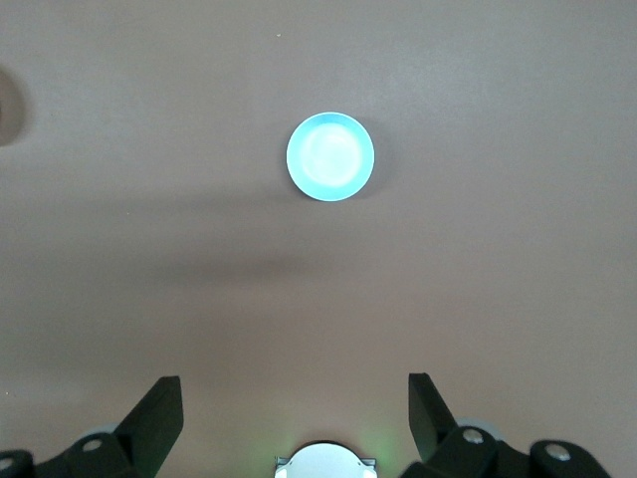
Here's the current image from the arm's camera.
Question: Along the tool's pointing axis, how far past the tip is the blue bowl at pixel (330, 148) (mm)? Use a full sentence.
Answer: Only counting the approach direction, the blue bowl at pixel (330, 148) is forward of the fingertip plane by 409 mm.

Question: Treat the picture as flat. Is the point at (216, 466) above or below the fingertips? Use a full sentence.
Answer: In the picture, the point at (216, 466) is below the fingertips.

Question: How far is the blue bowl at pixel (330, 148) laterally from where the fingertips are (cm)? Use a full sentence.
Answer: To line the gripper up with the blue bowl at pixel (330, 148), it needs to move 2.9 cm right.

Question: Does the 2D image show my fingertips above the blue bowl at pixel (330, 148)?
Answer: No.

